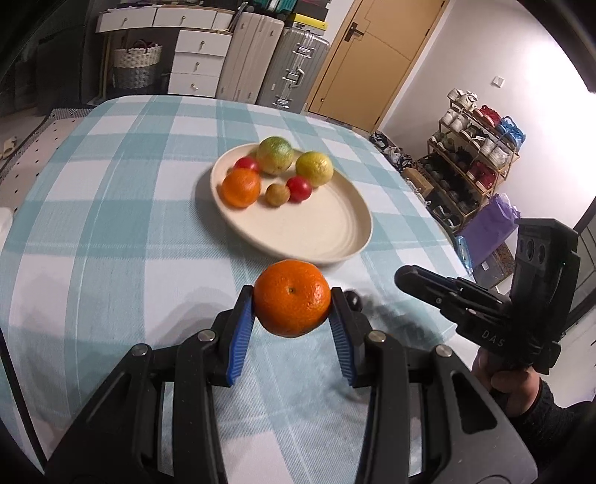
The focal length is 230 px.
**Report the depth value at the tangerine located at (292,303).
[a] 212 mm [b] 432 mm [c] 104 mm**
[c] 104 mm

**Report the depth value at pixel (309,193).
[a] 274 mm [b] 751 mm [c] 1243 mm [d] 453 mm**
[a] 274 mm

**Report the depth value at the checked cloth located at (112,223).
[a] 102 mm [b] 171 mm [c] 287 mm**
[b] 171 mm

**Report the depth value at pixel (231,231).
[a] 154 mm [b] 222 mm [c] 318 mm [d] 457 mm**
[b] 222 mm

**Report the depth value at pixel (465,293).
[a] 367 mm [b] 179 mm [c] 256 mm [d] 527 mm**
[b] 179 mm

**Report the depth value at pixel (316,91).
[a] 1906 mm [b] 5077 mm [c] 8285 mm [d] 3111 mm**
[a] 1906 mm

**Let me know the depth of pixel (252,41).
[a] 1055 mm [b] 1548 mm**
[a] 1055 mm

